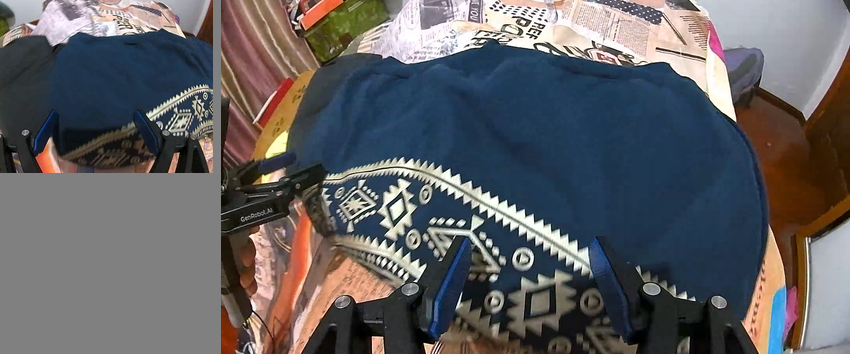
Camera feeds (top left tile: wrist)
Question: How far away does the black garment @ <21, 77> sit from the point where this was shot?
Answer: 16.7 centimetres.

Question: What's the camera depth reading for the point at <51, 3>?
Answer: 30.1 centimetres.

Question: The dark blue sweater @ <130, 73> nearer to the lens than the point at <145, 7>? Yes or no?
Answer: Yes.

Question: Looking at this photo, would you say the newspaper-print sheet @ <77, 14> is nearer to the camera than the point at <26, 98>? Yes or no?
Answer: No.

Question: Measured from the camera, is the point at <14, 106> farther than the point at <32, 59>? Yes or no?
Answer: No.

